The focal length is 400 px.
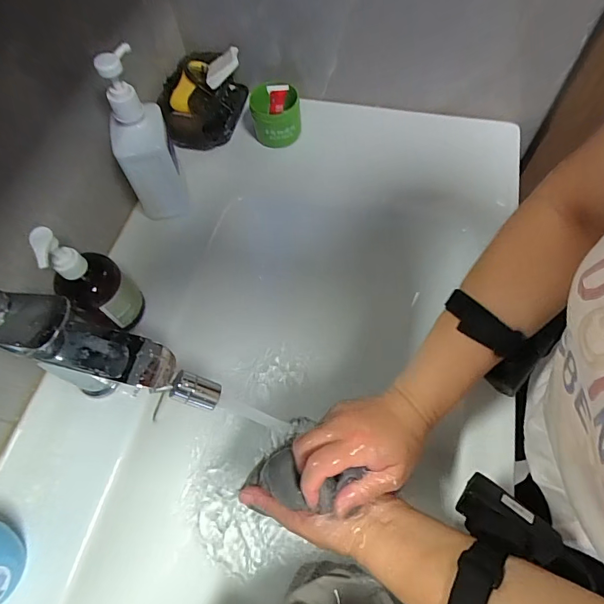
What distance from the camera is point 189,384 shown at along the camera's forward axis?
36.5 cm

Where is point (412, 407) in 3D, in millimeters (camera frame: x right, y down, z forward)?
(98, 94, 360)

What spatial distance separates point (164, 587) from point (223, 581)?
0.209ft

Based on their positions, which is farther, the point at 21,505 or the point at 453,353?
the point at 21,505

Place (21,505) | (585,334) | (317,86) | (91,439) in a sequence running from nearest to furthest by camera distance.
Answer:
(585,334)
(21,505)
(91,439)
(317,86)

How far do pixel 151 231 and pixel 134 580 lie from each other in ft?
1.369

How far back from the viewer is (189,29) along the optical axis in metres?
0.617

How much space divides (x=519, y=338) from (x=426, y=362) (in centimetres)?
8.2

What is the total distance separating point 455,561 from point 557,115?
1.886 ft

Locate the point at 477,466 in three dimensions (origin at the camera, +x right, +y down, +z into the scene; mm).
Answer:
(173, 162, 398)

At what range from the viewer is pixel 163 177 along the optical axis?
19.59 inches

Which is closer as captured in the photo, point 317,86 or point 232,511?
point 232,511

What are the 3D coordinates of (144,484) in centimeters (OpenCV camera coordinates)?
(-19.0, 22.1, 49.0)

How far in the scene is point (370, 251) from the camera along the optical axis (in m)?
0.580

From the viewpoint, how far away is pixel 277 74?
2.134ft

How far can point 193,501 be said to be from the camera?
1.633 feet

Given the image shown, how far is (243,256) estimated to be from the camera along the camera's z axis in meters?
0.583

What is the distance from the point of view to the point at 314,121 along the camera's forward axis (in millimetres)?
625

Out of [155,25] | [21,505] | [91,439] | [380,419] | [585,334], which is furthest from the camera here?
[155,25]

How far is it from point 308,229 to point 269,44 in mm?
278

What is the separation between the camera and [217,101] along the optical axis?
1.930ft

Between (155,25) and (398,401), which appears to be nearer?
(398,401)

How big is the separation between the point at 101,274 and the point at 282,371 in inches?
10.73
